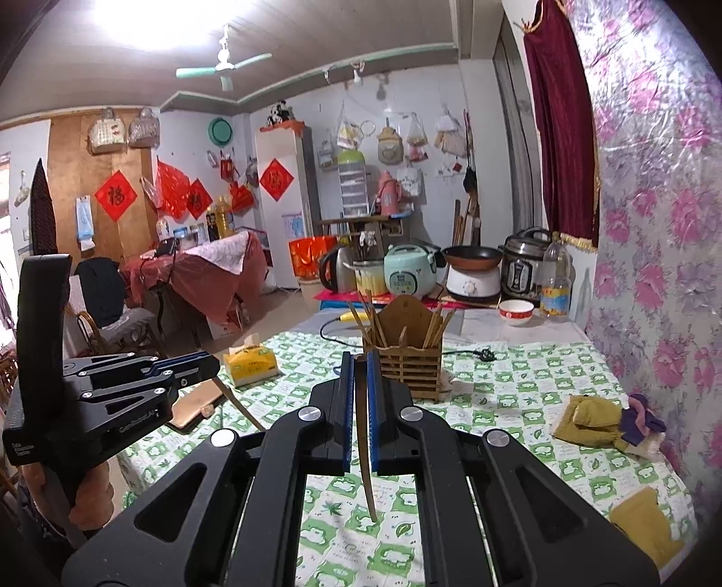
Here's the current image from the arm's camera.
Report the depth value at the worktop at pixel (x=519, y=389). Use metres. Answer in JSON.
=> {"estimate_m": 0.471}
how far away is the point at (x=291, y=103) from the camera in this shot
Use metres. Answer in JSON.
=> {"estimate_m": 2.563}
Give me the range from the camera to the point at (x=307, y=59). Use metres. Answer in JSON.
=> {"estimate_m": 1.763}
Work out how far the worktop at pixel (x=519, y=389) is from the point at (x=141, y=209). Use metres. Answer in JSON.
=> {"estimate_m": 2.819}
